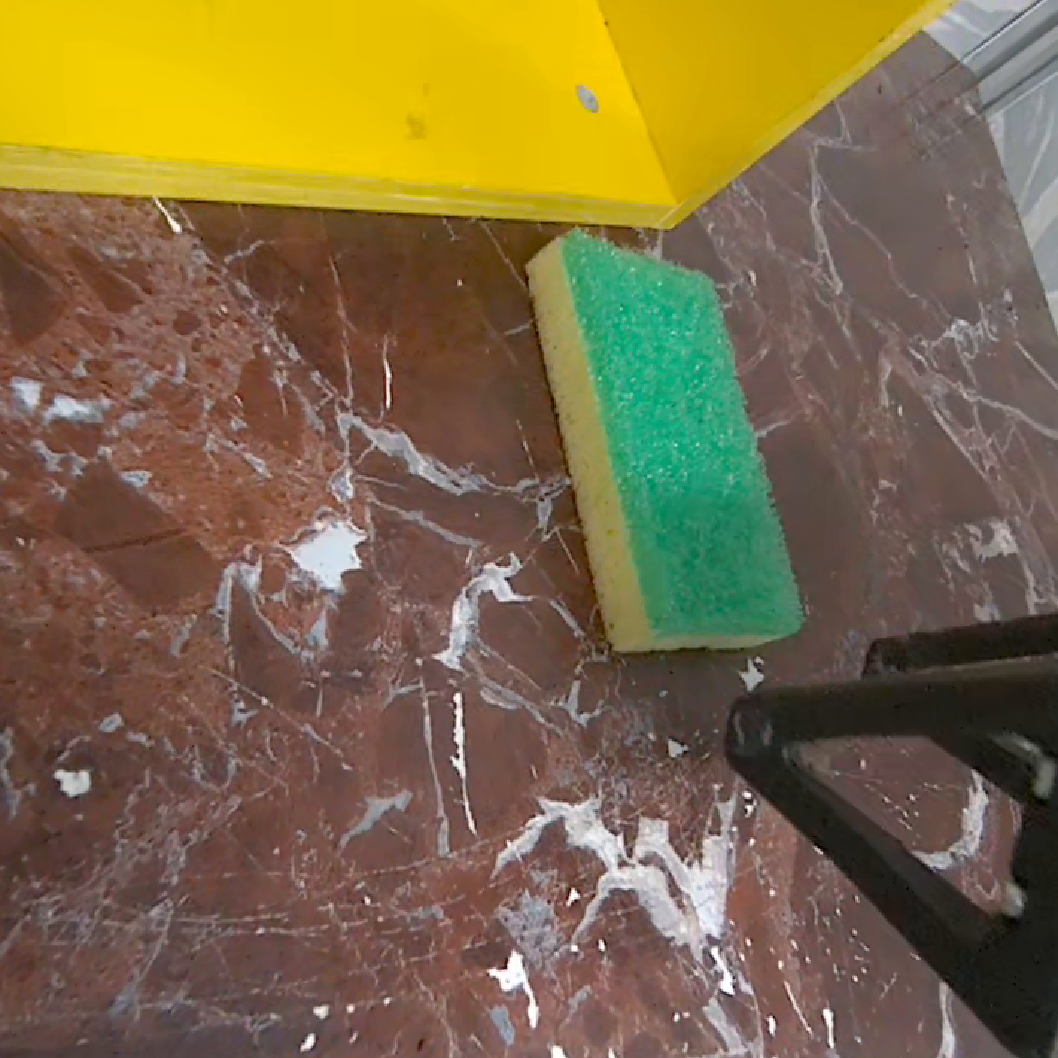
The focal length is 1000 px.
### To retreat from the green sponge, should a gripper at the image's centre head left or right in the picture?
Left.

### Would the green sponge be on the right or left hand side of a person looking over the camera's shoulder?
Right.

